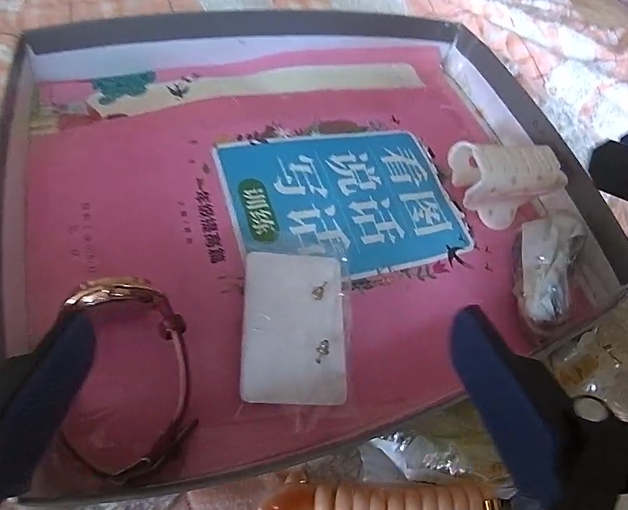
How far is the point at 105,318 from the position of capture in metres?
0.162

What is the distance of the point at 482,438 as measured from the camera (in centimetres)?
16.1

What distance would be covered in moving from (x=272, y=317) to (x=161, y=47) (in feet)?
0.554

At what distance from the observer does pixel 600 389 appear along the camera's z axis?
0.208 metres

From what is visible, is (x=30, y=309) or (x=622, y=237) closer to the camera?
(x=30, y=309)

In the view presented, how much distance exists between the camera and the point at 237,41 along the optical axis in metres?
0.249

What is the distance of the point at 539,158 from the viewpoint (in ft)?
0.772

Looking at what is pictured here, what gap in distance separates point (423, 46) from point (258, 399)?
0.269m

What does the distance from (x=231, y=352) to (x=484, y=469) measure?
10.7 centimetres

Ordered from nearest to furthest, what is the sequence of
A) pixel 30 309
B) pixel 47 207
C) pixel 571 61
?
pixel 30 309 → pixel 47 207 → pixel 571 61

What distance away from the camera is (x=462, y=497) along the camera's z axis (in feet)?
0.445

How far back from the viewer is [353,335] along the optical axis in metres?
0.191

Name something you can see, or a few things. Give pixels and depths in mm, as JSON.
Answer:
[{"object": "earring card", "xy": [295, 328], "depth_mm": 177}, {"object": "tray", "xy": [4, 193], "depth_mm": 152}]

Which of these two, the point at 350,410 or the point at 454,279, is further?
the point at 454,279

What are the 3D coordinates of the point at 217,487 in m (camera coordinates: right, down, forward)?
(-0.032, 0.085, 0.147)

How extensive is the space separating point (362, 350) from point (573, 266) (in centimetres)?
12.3

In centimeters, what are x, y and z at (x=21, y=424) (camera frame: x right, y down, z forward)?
(-5.4, 3.5, 7.0)

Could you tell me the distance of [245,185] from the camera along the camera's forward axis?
212mm
